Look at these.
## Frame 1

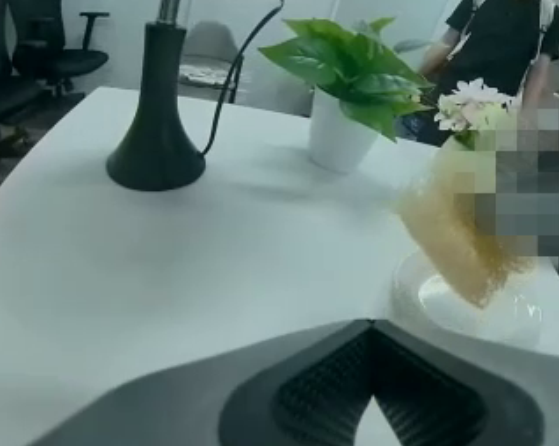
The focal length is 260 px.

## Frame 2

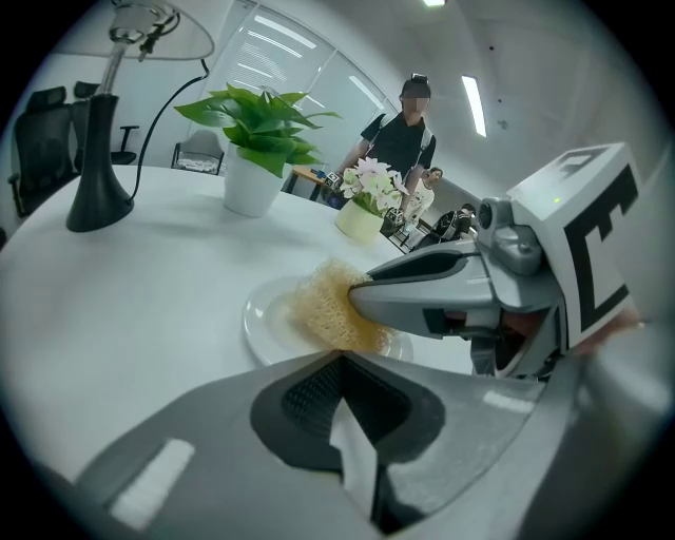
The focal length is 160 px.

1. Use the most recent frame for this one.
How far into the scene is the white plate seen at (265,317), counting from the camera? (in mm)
Close to 115 mm.
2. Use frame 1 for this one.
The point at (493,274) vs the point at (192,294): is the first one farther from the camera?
No
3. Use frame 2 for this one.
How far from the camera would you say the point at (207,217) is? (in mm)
172 mm from the camera.
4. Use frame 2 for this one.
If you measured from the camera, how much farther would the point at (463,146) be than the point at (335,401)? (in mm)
By about 2170 mm.
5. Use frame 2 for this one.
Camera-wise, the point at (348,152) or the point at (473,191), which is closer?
Should be the point at (348,152).
